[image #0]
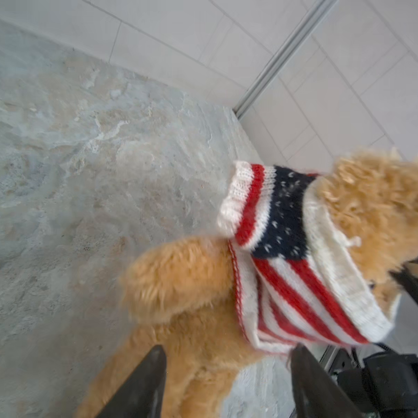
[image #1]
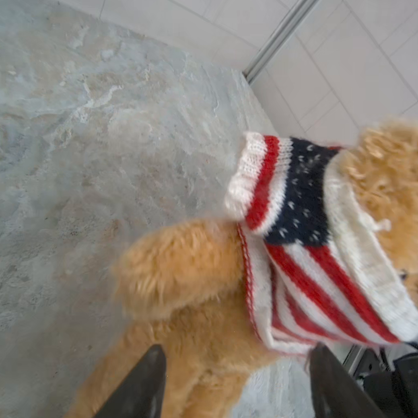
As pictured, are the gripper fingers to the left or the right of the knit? left
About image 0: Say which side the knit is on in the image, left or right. right
